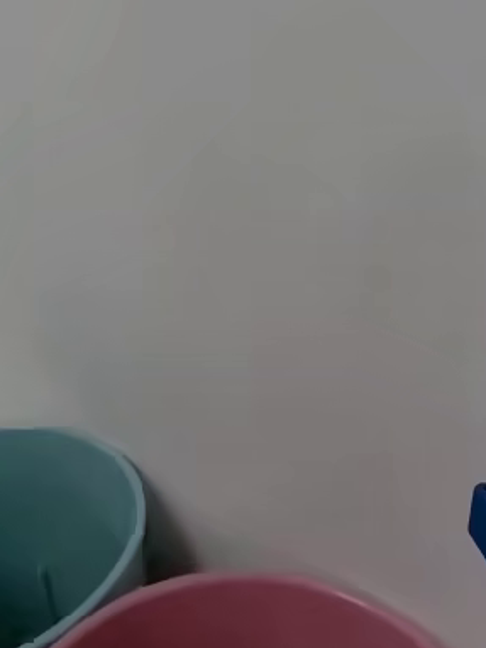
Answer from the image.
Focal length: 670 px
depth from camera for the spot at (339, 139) 19.5 cm
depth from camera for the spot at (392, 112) 18.2 cm
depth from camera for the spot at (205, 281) 25.5 cm
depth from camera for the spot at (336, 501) 24.9 cm
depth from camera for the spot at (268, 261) 23.0 cm
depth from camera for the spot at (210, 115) 22.4 cm
